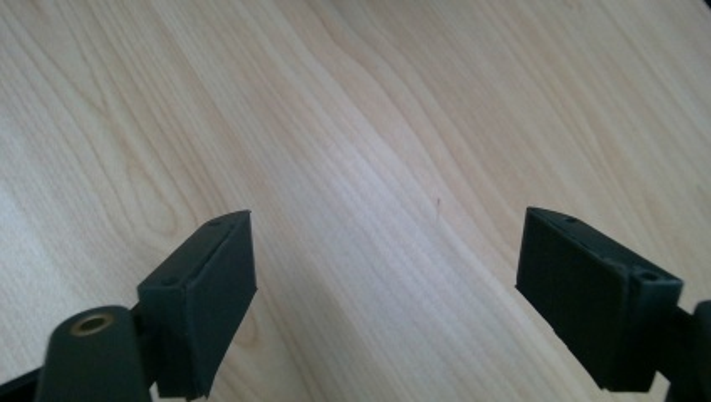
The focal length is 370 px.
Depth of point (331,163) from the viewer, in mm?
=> 163 millimetres.
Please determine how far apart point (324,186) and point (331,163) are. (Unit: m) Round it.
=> 0.01 metres.
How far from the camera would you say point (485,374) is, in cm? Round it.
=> 16 centimetres.
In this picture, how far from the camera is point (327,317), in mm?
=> 143 millimetres.
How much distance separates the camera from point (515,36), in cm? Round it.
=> 23 centimetres.
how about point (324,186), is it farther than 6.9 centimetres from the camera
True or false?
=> True.
